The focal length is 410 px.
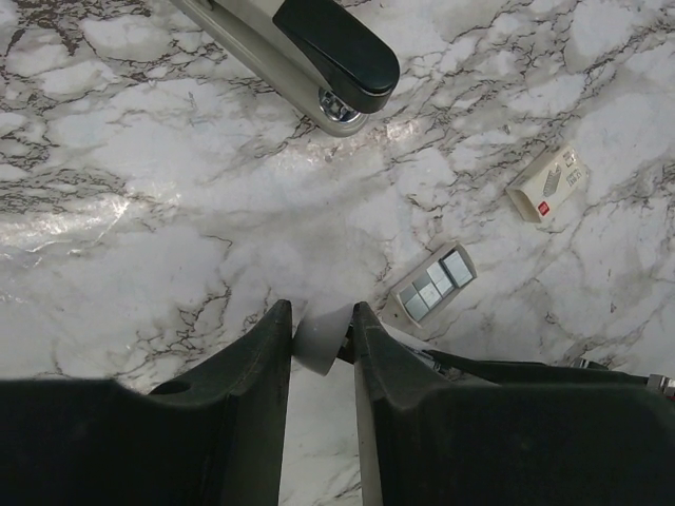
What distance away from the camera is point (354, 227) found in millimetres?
261

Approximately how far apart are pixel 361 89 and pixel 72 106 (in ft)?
0.474

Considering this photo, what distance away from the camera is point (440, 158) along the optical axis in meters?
0.278

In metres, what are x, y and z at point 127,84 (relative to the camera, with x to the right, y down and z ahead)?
(-0.110, -0.090, 0.212)

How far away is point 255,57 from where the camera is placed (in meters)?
0.225

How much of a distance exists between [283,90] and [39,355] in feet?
0.627

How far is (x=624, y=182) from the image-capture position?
0.339 metres

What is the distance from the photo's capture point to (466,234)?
290 mm

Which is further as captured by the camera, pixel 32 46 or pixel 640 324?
pixel 640 324

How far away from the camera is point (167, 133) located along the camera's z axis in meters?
0.220

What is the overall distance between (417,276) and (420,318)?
0.095 ft

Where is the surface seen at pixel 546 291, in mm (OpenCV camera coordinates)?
(161, 26, 320)

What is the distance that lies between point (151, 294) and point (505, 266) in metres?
0.240

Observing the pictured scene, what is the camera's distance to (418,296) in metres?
0.273

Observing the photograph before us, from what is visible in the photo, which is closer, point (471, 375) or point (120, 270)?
point (120, 270)

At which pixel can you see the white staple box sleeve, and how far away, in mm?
(548,185), 291 mm

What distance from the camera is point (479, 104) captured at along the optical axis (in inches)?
11.20

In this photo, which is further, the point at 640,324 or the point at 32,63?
the point at 640,324
